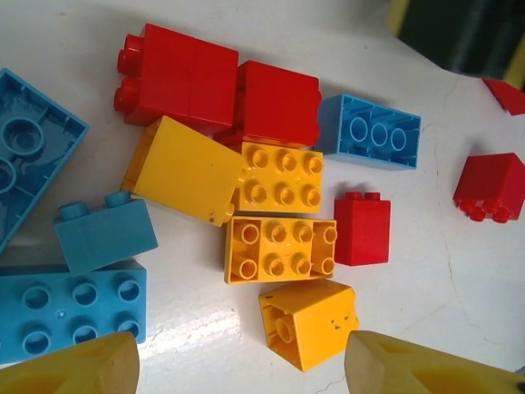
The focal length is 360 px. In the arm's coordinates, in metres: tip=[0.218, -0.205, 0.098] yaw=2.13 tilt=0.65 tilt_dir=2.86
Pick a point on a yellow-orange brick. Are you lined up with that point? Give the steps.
Yellow-orange brick: pixel (307, 321)
Going straight down, the gripper lands at: (153, 287)
Error right in the image ≈ 0.065 m
Error up in the image ≈ -0.018 m
Image right, in the arm's axes = (cos(yaw), sin(yaw)) = (cos(2.13), sin(2.13)) = (-0.531, 0.848)
Image up, in the arm's axes = (-sin(yaw), cos(yaw)) = (-0.848, -0.531)
Move = error right * image right + error up * image up = 0.065 * (-0.531, 0.848) + (-0.018) * (-0.848, -0.531) = (-0.019, 0.065) m
Goal = tip + move = (0.218, -0.205) + (-0.019, 0.065) = (0.199, -0.140) m
Length of the move = sqrt((-0.019)^2 + 0.065^2) = 0.068 m
Lined up (within 0.02 m)? 0.068 >= 0.02, so no
